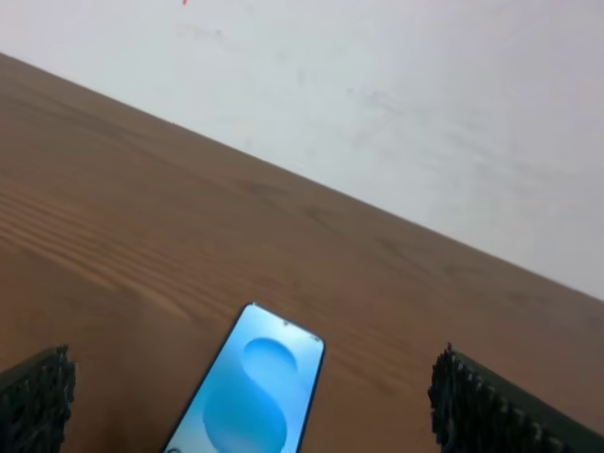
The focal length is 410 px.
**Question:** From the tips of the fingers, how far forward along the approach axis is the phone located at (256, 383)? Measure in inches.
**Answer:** 5 inches

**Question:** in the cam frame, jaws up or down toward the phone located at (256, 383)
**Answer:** down

